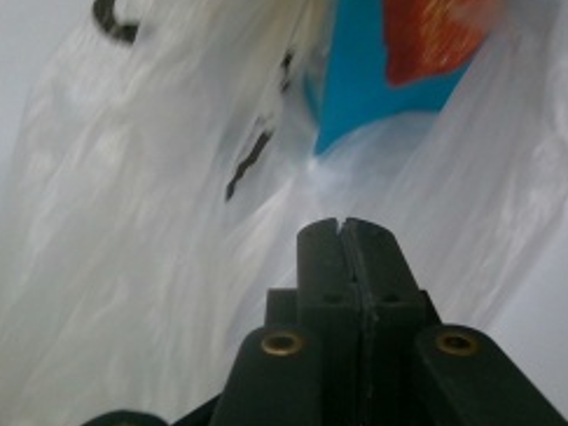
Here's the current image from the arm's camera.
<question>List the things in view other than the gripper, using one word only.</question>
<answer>Packaging</answer>
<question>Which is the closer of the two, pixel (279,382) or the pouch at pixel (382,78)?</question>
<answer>pixel (279,382)</answer>
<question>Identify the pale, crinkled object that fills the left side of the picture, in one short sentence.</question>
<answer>It is a translucent white plastic bag.</answer>
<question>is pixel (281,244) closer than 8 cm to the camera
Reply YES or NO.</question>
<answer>NO</answer>
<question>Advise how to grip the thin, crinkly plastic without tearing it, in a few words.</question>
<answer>Pinch gently and lift slowly.</answer>
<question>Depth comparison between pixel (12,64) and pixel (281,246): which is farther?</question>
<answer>pixel (12,64)</answer>
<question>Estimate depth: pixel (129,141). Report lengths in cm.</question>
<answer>19.2</answer>
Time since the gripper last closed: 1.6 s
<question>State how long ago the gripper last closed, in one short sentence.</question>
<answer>The gripper last closed 1.6 seconds ago.</answer>
